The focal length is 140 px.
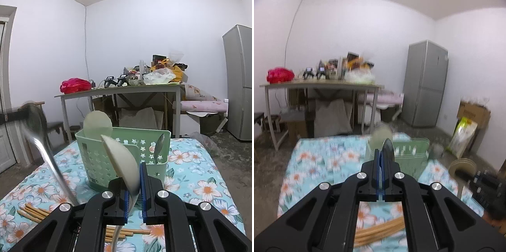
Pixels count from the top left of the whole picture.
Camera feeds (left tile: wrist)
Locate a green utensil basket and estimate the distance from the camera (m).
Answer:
[99, 161], 0.254 m

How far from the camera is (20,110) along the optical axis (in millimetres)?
162

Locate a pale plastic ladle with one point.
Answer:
(123, 163)

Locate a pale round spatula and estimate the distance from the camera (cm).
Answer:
(96, 125), 27.4 cm

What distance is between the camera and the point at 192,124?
1.66 metres

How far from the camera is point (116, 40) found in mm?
2165

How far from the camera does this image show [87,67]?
2.49 metres

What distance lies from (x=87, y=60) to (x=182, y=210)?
9.389 feet

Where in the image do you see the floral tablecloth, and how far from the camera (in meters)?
(203, 188), 0.248 meters

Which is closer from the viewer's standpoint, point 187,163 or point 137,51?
point 187,163

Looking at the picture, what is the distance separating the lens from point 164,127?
5.513 ft

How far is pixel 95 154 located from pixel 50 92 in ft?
6.15

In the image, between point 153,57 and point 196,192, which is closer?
point 196,192

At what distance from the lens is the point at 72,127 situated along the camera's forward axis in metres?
2.01

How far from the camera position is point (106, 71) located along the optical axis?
7.781ft

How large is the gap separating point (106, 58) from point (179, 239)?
2.65 m

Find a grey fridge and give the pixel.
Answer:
[250, 82]

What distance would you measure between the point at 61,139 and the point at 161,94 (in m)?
1.62

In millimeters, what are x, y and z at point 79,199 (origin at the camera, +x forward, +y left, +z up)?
(258, 105, -158)

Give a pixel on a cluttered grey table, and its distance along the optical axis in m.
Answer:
(122, 90), 1.057 m

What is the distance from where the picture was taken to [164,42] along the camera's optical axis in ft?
6.28

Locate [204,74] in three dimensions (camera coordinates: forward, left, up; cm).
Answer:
(183.6, -122.0, 83.5)

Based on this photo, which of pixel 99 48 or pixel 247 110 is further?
pixel 99 48
